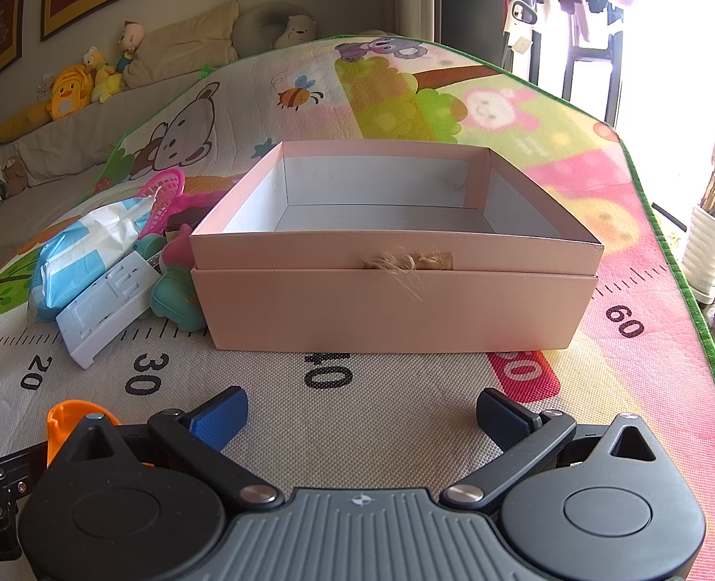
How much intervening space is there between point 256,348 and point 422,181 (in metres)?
0.225

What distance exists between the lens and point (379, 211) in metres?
0.318

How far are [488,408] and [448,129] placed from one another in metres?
0.404

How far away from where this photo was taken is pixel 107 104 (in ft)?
3.191

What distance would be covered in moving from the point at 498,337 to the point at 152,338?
19.8cm

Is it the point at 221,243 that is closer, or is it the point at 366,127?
the point at 221,243

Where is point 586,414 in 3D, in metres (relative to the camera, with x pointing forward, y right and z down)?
(0.138, 0.114, 0.060)

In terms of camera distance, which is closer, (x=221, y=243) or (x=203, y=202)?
(x=221, y=243)

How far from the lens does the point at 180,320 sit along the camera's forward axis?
177 millimetres

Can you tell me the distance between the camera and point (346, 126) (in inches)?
18.42

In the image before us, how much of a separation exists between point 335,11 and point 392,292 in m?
1.387

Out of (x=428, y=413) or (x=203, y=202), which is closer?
(x=428, y=413)

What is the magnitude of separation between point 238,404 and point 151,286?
111 mm

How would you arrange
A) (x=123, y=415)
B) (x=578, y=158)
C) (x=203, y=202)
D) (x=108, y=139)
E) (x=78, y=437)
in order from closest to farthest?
(x=78, y=437), (x=123, y=415), (x=203, y=202), (x=578, y=158), (x=108, y=139)

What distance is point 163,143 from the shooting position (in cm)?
62.8

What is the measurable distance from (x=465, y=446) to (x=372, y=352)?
6.8 cm

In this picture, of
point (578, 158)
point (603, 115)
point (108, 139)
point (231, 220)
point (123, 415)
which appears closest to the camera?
point (123, 415)

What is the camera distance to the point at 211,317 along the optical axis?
6.45 inches

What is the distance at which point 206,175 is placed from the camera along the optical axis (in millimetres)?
490

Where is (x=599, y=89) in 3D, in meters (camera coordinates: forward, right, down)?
(1.928, 1.906, -1.624)

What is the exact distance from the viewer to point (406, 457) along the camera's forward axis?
0.130 m

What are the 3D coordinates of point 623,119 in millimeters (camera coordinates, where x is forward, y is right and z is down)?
(1818, 1985, -1323)

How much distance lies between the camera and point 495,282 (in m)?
0.148
